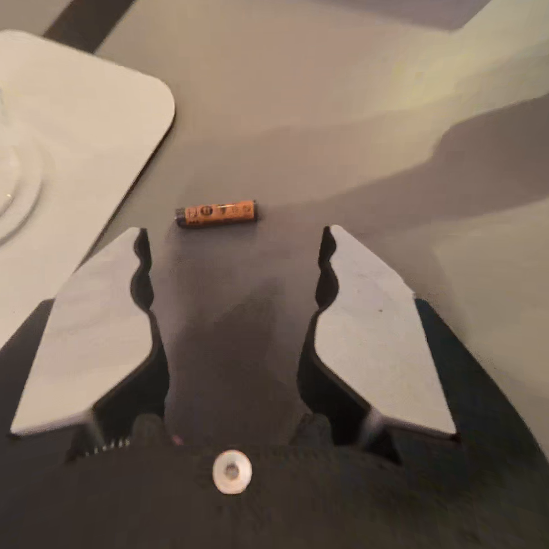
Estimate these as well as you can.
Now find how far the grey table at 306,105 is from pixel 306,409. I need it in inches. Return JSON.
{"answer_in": 6.6}
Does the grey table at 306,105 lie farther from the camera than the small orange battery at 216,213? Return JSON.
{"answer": true}
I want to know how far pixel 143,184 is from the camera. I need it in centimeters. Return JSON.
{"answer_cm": 17.2}
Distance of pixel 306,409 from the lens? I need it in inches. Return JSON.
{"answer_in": 5.9}
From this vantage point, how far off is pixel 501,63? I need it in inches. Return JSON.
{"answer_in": 7.9}
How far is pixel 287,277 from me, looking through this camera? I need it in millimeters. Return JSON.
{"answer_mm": 163}
